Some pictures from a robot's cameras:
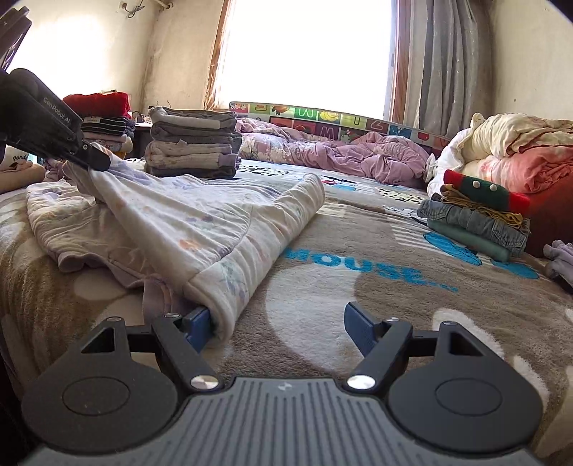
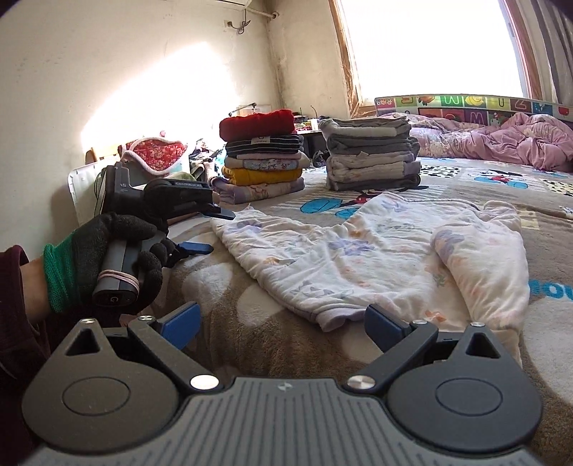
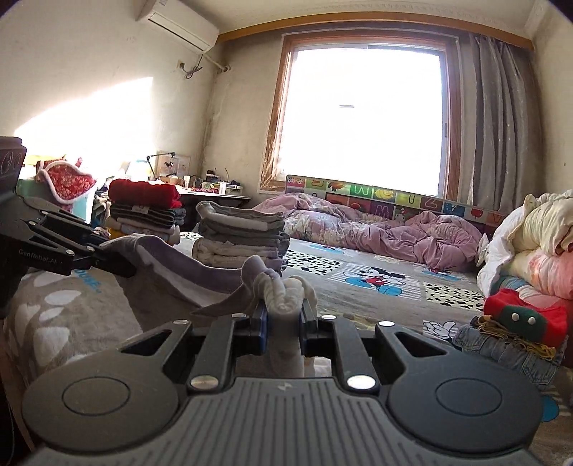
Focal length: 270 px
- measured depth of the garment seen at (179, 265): 19.2 cm.
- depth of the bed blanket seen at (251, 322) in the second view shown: 24.7 cm.
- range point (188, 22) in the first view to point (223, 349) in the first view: 271.4 cm.
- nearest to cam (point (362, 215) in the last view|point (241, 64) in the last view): Point (362, 215) in the last view.
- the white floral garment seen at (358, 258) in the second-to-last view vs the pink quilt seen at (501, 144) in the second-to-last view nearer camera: The white floral garment.
